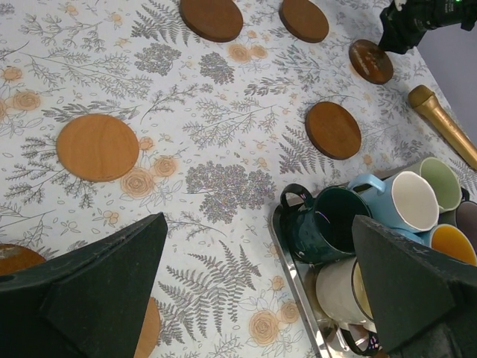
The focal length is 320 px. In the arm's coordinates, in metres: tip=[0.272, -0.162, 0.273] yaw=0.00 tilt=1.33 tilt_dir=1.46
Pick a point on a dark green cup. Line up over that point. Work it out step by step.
Dark green cup: pixel (328, 224)
Where the gripper would land: (170, 287)
Offset right in the picture ≈ 0.211 m
Offset up in the picture ≈ 0.096 m
Picture right, in the arm's axes = (cos(yaw), sin(yaw)) = (cos(0.00), sin(0.00)) = (1.000, 0.000)
Picture up, in the arm's axes = (-sin(yaw), cos(yaw)) = (0.000, 1.000)
Move = offset right * picture right + offset up * picture up = 0.211 * (1.000, 0.000) + 0.096 * (0.000, 1.000) = (0.211, 0.096) m
Target = tip + move = (0.272, -0.162) + (0.211, 0.096) = (0.483, -0.066) m
Distance to move = sqrt(0.211^2 + 0.096^2) = 0.232 m
Lined up to begin with (within 0.02 m)? 0.232 >= 0.02, so no
